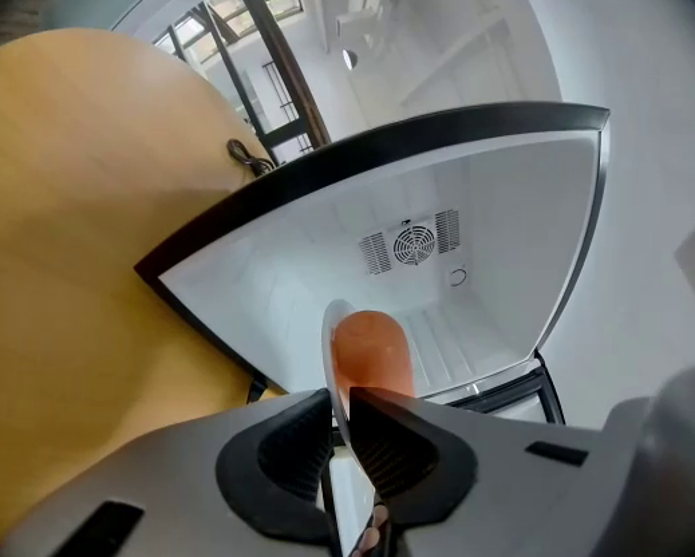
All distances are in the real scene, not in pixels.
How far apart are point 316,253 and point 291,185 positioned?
0.262 meters

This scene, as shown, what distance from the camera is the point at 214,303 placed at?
0.190m

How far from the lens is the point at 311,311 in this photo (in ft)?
1.421

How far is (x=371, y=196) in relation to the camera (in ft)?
1.055

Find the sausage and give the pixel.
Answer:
(374, 348)

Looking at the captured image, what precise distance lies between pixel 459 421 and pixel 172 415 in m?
0.246

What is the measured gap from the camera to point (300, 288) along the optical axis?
1.354 ft

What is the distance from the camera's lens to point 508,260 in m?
0.292

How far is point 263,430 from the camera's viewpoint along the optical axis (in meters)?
0.060

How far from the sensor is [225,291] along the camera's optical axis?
0.207 m

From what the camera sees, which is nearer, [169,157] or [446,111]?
[446,111]

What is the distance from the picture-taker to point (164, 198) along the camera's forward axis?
0.204 meters

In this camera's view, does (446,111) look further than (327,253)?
No

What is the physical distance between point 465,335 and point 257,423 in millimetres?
425

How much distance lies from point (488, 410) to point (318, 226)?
0.429m

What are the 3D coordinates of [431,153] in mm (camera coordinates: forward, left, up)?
(111, -53, 78)

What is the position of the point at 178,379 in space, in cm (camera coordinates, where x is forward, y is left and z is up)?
(16.2, 18.1, -10.8)

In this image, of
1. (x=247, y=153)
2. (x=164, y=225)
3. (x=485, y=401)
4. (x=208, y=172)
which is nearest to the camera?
(x=164, y=225)
